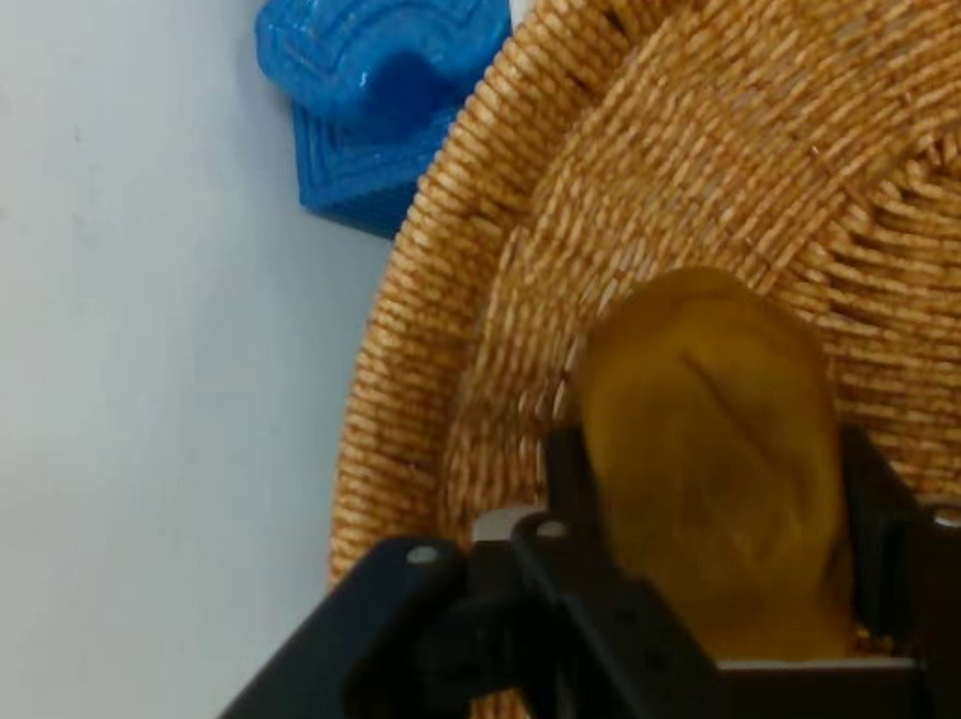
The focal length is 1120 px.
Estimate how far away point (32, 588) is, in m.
0.335
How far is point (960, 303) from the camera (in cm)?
22.3
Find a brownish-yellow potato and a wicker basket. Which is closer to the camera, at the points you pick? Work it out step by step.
Brownish-yellow potato: at (701, 387), depth ~ 17.5 cm
Wicker basket: at (850, 110), depth ~ 22.5 cm
Comparison: 17.5 < 22.5
Answer: brownish-yellow potato
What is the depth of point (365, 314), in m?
0.485
